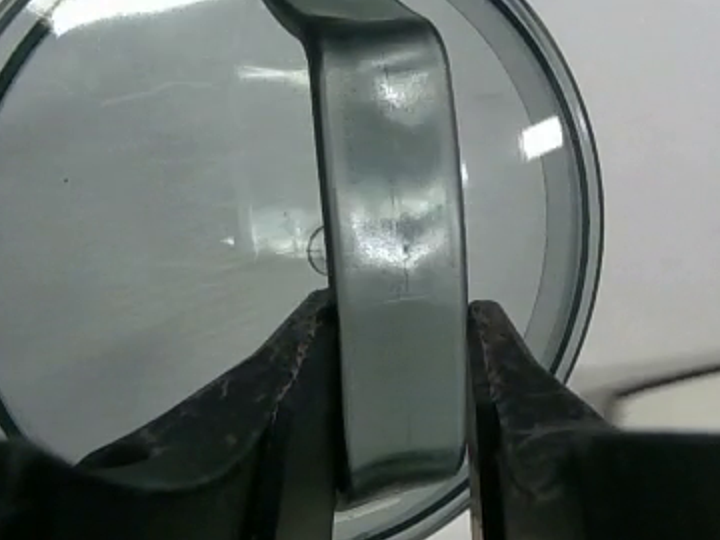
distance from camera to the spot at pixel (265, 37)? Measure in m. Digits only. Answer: 0.161
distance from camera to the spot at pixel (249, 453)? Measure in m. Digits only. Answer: 0.079
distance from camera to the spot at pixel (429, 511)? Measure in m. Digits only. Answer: 0.178
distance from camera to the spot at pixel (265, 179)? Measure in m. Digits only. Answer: 0.175
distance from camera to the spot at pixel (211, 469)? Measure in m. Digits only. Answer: 0.073
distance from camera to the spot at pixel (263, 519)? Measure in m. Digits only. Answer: 0.079
